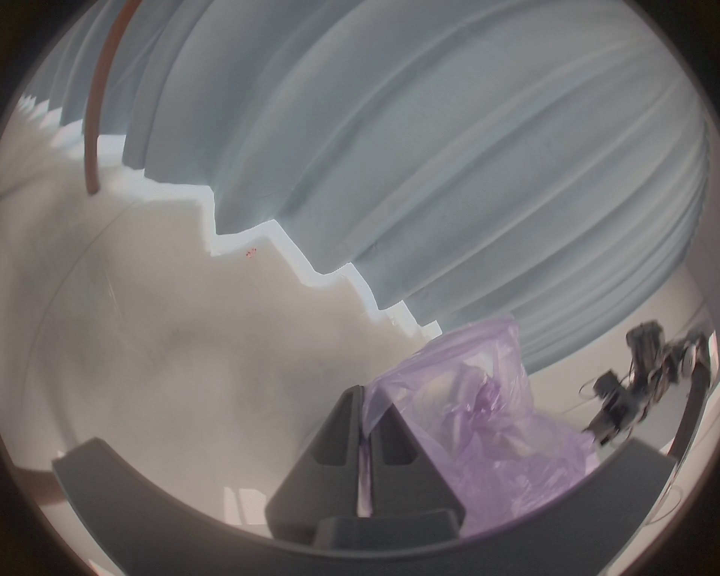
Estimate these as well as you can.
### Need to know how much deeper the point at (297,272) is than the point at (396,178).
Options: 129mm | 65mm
129mm

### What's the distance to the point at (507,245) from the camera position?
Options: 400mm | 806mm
400mm

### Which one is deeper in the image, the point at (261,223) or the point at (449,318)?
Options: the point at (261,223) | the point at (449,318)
the point at (449,318)

